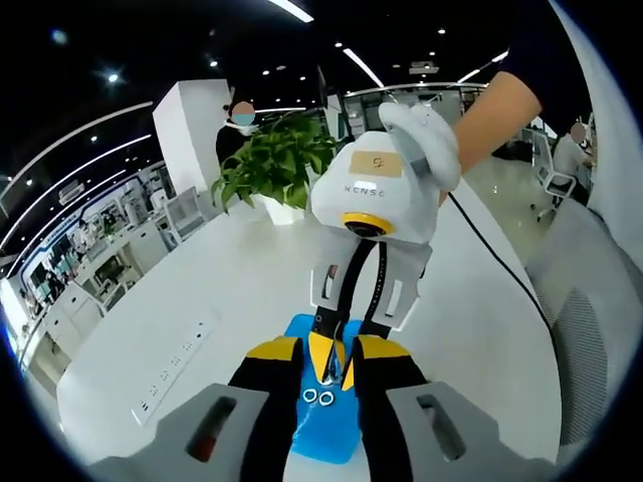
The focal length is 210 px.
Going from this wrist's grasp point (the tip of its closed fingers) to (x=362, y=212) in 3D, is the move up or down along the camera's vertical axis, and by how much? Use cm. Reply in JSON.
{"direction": "up", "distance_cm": 7.2}

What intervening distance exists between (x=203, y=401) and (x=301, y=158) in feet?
1.855

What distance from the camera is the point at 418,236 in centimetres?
10.9

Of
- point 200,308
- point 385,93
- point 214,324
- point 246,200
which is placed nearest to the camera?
point 214,324

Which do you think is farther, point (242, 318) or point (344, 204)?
point (242, 318)

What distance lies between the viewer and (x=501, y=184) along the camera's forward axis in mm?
2327

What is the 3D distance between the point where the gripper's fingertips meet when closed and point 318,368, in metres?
0.054

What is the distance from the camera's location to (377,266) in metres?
0.396

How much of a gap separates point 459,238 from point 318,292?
384 millimetres

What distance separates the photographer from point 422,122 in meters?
0.081

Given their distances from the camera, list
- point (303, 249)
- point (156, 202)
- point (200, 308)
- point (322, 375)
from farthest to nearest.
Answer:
1. point (156, 202)
2. point (303, 249)
3. point (200, 308)
4. point (322, 375)

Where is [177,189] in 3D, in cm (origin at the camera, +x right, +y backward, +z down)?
(-250.0, -285.9, -88.1)

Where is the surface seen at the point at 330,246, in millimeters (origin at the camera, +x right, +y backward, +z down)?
(3, -161, 4)

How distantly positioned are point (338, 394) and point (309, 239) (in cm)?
40.2

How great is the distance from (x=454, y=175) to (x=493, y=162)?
5.154 metres

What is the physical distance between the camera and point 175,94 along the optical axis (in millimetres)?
1911

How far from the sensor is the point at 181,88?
1894mm

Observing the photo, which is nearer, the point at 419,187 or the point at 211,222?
the point at 419,187

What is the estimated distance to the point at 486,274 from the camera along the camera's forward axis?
292mm

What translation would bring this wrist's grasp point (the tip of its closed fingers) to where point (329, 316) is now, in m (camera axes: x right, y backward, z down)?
(-0.001, -0.037, -0.002)

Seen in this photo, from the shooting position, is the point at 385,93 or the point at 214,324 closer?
the point at 214,324

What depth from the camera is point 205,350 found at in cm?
29.2

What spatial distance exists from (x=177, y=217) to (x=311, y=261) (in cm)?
230.3

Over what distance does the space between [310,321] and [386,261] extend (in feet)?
0.531

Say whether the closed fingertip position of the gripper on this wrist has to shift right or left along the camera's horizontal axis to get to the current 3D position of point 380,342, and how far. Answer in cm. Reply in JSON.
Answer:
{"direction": "right", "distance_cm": 2.3}

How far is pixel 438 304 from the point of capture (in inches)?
11.02

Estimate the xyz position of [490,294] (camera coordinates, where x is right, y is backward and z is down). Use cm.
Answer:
(26.3, -25.5, 8.5)
